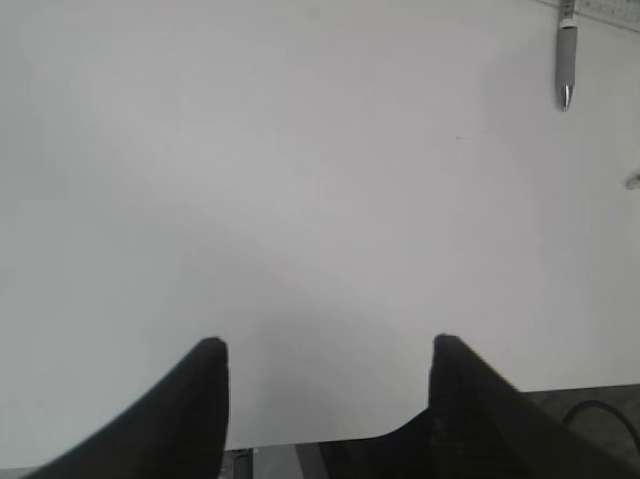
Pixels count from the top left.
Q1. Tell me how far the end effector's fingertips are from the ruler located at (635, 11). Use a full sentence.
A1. The gap from the gripper tips to the ruler located at (635, 11) is around 15.2in.

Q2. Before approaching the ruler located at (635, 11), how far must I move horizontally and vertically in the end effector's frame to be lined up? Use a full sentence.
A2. The alignment correction needed for the ruler located at (635, 11) in gripper coordinates is 8.5in to the right and 3.3in up.

